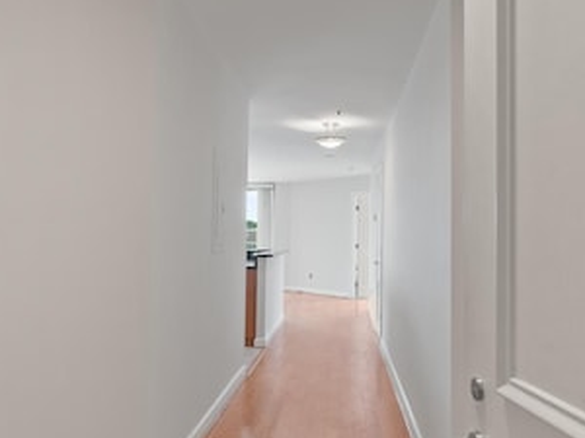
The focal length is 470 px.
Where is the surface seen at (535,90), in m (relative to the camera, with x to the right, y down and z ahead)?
(0.33, -0.17, 0.61)

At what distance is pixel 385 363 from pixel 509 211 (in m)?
4.44

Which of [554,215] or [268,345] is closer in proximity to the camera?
[554,215]

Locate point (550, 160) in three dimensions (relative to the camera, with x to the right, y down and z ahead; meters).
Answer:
(0.34, -0.07, 0.57)

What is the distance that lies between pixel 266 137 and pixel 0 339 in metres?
4.45

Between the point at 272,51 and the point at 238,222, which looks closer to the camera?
the point at 272,51

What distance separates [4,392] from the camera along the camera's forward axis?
188 centimetres

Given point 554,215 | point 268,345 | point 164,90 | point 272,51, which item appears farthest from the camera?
point 268,345

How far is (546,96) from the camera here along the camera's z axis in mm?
580

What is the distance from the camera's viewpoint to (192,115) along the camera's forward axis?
109 inches

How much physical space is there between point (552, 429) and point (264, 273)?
5.09 meters

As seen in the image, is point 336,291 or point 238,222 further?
point 336,291

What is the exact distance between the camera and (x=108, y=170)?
2.13 meters

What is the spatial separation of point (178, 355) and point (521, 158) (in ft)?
7.47

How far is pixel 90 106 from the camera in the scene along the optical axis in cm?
210

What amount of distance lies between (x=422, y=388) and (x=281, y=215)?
321 inches

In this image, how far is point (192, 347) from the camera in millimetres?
2773

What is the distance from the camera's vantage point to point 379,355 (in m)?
5.16

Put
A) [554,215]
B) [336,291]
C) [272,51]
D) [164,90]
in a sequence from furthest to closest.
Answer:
[336,291], [272,51], [164,90], [554,215]

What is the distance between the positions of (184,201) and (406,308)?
1896 mm

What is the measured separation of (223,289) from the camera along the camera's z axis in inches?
140

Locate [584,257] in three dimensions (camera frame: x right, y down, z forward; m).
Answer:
(0.34, 0.05, 0.50)

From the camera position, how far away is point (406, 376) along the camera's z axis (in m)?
3.38
